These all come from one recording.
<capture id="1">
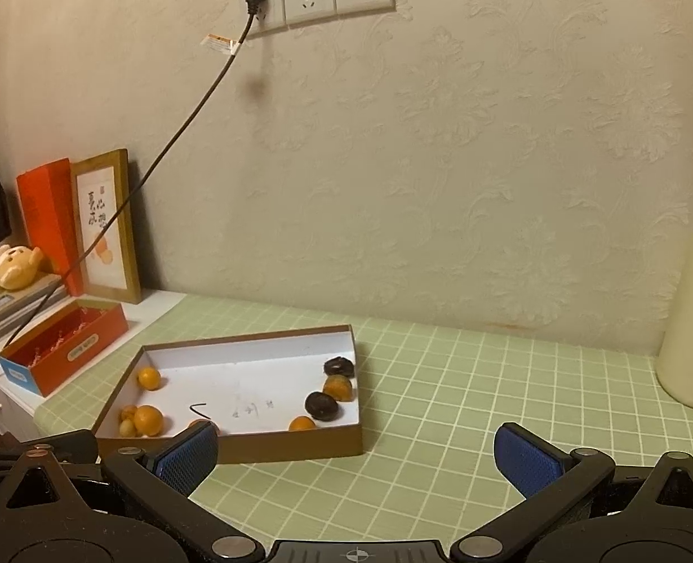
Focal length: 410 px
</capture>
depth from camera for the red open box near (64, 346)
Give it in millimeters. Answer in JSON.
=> {"result_mm": 610}
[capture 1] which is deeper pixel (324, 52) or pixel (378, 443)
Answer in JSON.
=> {"result": "pixel (324, 52)"}
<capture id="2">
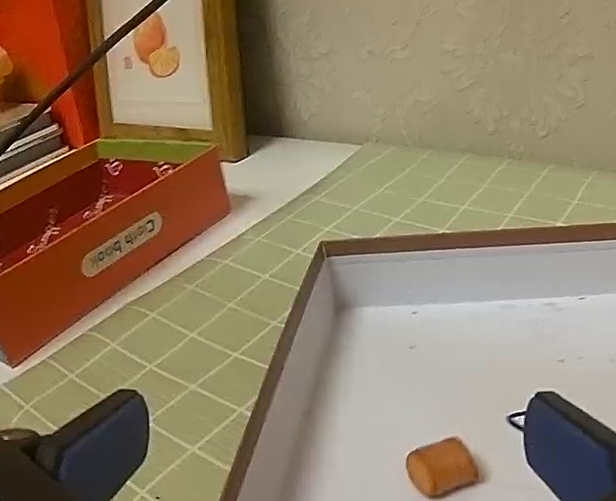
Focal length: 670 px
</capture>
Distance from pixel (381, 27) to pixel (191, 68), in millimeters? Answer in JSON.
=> {"result_mm": 209}
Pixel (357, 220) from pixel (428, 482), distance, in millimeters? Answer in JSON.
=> {"result_mm": 266}
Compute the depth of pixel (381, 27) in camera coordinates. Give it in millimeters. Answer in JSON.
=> {"result_mm": 600}
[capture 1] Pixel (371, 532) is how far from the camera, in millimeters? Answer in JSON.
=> {"result_mm": 333}
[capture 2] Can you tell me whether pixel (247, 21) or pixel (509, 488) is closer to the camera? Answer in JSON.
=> {"result": "pixel (509, 488)"}
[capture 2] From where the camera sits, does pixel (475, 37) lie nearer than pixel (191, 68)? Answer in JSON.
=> {"result": true}
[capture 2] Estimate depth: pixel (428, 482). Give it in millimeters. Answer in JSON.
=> {"result_mm": 254}
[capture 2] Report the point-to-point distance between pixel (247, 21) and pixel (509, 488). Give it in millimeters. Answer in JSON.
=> {"result_mm": 586}
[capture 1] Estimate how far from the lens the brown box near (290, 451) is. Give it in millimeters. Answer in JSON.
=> {"result_mm": 420}
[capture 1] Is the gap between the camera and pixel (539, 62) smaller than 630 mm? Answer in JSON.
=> {"result": true}
